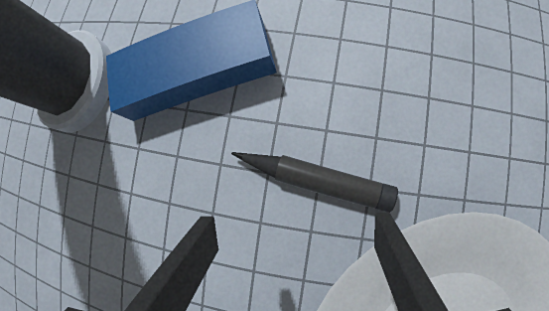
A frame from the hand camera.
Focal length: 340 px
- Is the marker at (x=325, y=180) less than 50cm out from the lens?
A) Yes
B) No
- A) Yes
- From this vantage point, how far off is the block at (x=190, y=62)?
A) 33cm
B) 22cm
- B) 22cm
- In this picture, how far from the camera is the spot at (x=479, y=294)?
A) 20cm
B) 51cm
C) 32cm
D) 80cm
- A) 20cm
